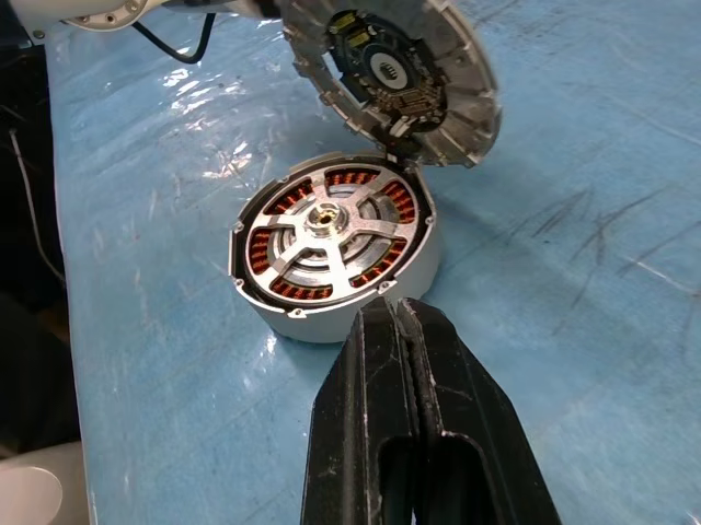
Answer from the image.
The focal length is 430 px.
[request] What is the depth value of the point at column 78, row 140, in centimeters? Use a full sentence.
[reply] The depth at the point at column 78, row 140 is 40.1 centimeters.
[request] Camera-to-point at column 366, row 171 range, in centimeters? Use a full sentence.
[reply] The distance from the camera to the point at column 366, row 171 is 20.4 centimeters.
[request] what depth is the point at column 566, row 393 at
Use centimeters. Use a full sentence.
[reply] The depth at the point at column 566, row 393 is 14.8 centimeters.
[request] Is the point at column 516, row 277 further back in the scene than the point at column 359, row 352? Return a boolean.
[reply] True
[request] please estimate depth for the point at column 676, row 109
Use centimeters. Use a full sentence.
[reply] The point at column 676, row 109 appears at a camera distance of 21.0 centimeters.
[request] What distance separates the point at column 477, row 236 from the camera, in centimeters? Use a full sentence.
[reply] Looking through the camera, the point at column 477, row 236 is about 19.8 centimeters away.
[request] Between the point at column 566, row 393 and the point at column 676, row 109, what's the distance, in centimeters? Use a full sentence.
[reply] Measured point to point, the point at column 566, row 393 and the point at column 676, row 109 are 16.2 centimeters apart.
